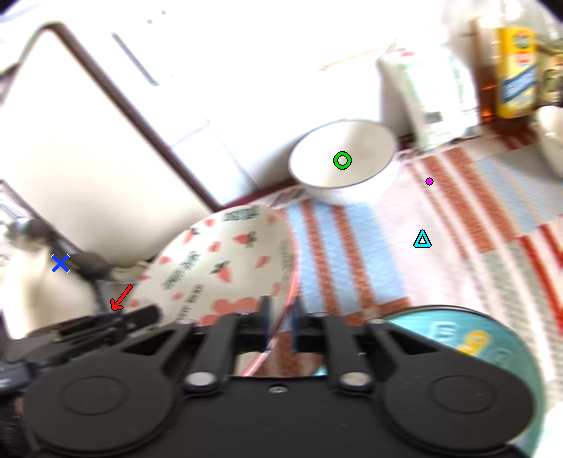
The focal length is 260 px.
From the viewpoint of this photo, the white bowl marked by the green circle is 29.7 centimetres away.
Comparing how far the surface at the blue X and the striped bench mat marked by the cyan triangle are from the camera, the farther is the surface at the blue X.
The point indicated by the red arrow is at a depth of 39.1 centimetres.
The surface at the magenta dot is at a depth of 25.9 centimetres.
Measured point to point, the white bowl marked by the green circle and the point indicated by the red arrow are 43.8 centimetres apart.
